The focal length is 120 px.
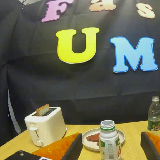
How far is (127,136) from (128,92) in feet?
1.130

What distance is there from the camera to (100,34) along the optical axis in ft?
2.369

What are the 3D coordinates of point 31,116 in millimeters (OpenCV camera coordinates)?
(-222, 170, 454)

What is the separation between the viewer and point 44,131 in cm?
40.3

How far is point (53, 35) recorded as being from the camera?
30.43 inches

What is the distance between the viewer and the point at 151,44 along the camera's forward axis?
26.02 inches

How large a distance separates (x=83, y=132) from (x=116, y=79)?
16.10 inches

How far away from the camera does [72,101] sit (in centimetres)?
74.3

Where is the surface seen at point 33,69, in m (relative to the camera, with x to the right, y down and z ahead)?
(-0.338, -0.091, 0.789)

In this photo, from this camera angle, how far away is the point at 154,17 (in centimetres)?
65.8

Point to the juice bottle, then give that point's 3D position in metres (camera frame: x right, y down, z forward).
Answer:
[110, 144], at (0.063, 0.180, 0.235)

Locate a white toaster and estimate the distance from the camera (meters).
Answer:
(45,127), 0.410 meters

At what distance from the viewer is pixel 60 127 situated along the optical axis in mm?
535

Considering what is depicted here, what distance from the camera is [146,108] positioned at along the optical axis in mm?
661

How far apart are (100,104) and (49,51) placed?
52.8 cm

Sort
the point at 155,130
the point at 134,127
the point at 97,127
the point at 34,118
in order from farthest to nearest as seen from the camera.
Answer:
the point at 97,127
the point at 134,127
the point at 34,118
the point at 155,130

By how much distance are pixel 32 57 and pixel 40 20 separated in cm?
35.6

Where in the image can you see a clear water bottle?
[155,114]

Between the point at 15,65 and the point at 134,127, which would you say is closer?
the point at 134,127

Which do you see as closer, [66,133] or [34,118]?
[34,118]
